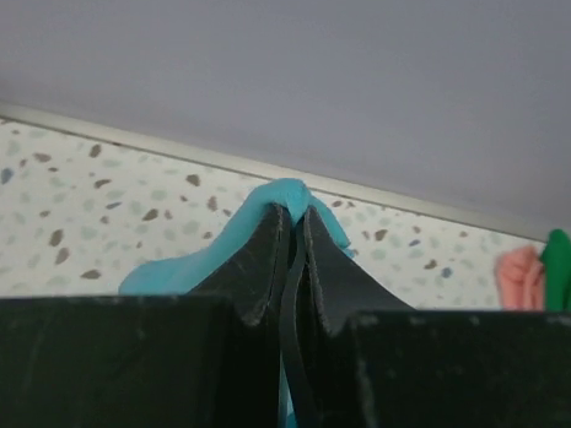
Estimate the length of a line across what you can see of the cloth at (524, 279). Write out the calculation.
Physical size ≈ 5.5 cm
Opposite edges: (498, 282), (544, 277)
Apparent size = √((544 - 498)² + (282 - 277)²) = 46 px
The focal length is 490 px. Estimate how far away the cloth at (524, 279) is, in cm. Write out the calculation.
Depth = focal length · physical size / apparent size = 490 · 5.5 / 46 = 58.6 cm
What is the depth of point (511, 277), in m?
0.62
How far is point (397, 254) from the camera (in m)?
0.61
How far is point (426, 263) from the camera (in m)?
0.62
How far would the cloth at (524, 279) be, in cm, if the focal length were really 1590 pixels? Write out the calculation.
Depth = focal length · physical size / apparent size = 1590 · 5.5 / 46 = 190.1 cm
